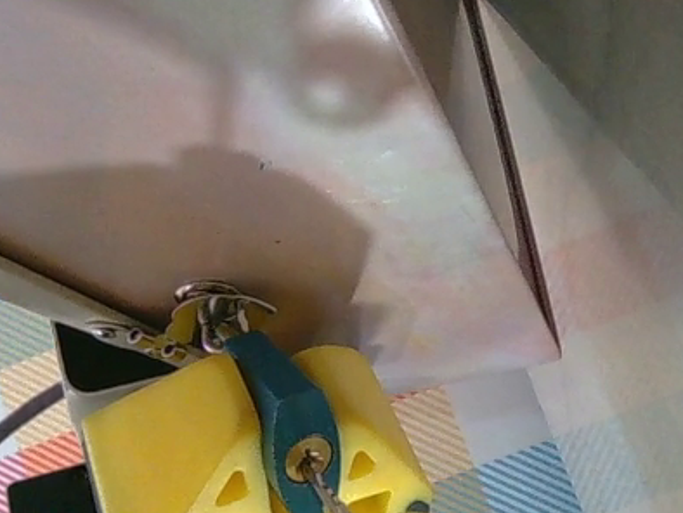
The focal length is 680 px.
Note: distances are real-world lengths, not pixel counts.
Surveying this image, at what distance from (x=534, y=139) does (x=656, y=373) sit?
10.8 centimetres

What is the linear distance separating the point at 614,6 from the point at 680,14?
0.031m

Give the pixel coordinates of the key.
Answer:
[326,496]

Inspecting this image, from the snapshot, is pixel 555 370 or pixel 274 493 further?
pixel 555 370

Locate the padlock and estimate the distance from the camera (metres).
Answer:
(279, 402), 0.100 metres

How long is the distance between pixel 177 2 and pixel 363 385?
0.235 feet

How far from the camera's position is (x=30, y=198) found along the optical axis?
0.333ft

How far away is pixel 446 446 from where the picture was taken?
0.657 metres

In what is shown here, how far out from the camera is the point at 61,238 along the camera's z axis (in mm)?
109

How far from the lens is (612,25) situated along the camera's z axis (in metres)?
0.171

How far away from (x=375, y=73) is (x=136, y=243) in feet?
0.161

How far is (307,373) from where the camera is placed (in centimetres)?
11.5

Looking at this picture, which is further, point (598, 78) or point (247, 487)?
point (598, 78)

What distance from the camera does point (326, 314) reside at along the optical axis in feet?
0.471

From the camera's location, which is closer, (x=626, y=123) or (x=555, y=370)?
(x=626, y=123)

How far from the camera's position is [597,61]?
0.189 meters

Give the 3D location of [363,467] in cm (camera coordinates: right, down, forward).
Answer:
(0.4, 3.6, 11.5)

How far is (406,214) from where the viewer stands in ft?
0.388

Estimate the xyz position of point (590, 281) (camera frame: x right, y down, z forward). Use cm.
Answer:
(10.3, 1.0, 27.7)
